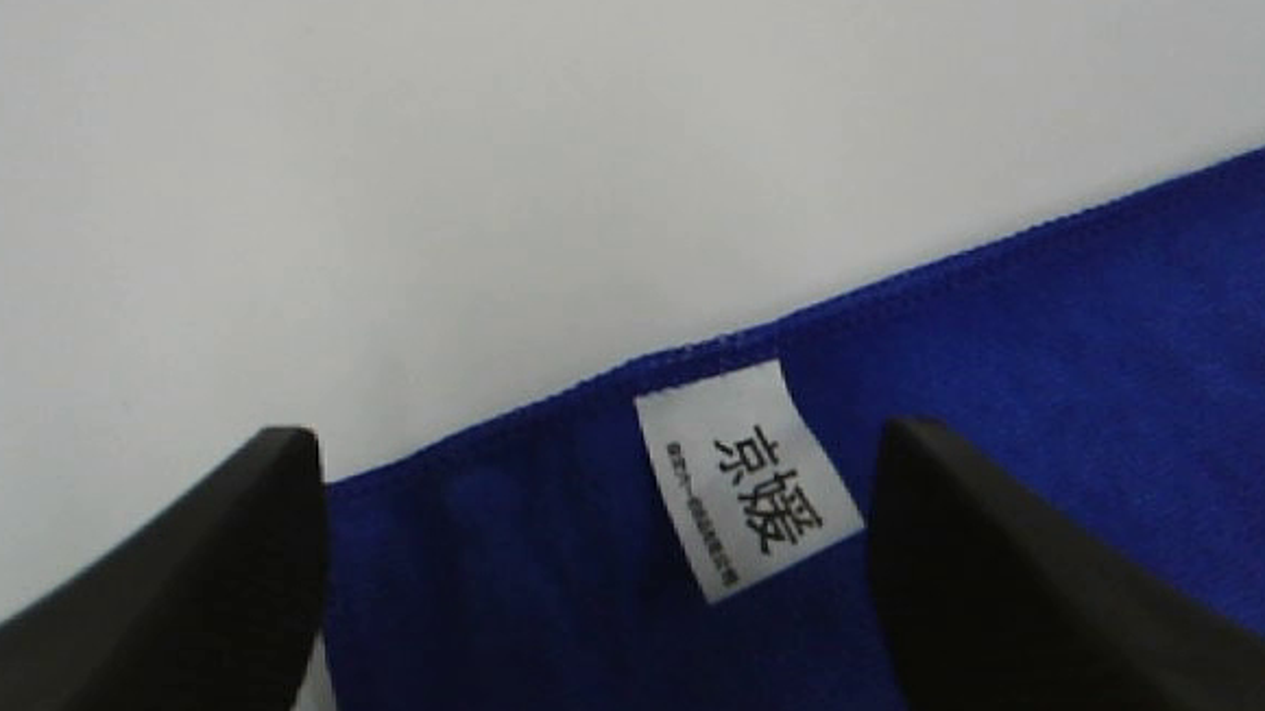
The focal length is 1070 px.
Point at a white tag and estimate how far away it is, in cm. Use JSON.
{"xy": [736, 478], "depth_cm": 17.5}
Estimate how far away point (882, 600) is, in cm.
11.7
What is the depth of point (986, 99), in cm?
21.4
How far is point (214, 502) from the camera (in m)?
0.097
